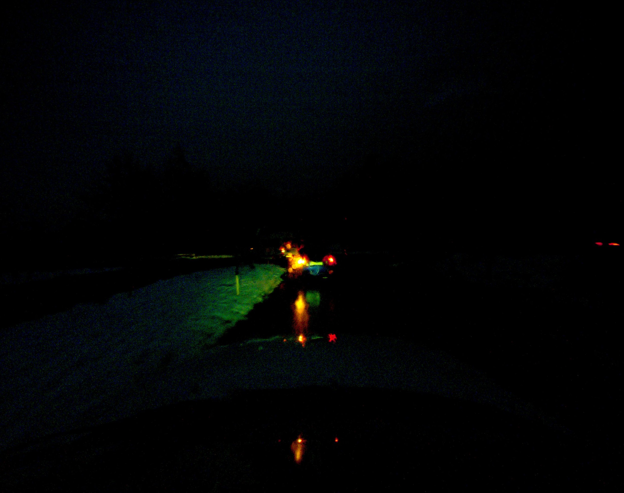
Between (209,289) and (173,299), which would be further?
(209,289)

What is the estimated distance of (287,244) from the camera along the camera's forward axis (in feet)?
64.4

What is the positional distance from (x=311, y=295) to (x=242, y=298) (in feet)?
12.1

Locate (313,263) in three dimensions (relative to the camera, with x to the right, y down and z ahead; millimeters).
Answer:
(-116, 744, 9585)

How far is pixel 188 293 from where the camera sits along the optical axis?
663 centimetres

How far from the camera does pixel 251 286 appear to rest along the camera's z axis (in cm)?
790

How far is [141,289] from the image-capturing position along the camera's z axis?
7.42 m

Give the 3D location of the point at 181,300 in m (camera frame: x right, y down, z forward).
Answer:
(-3.31, 1.35, 5.73)

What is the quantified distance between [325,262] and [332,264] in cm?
31

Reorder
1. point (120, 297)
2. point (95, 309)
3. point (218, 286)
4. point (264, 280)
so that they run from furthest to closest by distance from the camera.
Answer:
1. point (264, 280)
2. point (218, 286)
3. point (120, 297)
4. point (95, 309)

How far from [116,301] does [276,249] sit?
14.3 meters

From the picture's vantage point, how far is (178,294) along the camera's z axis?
6.49 m

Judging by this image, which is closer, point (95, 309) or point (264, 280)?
point (95, 309)

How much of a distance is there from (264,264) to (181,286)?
929 cm

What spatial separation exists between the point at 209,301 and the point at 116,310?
1.78m

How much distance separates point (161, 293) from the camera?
6.72 meters

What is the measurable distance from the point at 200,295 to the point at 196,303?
871mm

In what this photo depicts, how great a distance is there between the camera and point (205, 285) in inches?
309

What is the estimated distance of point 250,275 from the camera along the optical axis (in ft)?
34.6

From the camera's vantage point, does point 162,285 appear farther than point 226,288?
Yes

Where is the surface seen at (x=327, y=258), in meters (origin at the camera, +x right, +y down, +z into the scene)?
(0.46, 0.54, 9.65)

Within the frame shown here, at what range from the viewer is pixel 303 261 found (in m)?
9.64

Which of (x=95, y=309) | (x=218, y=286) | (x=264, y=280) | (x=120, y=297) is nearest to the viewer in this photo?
(x=95, y=309)
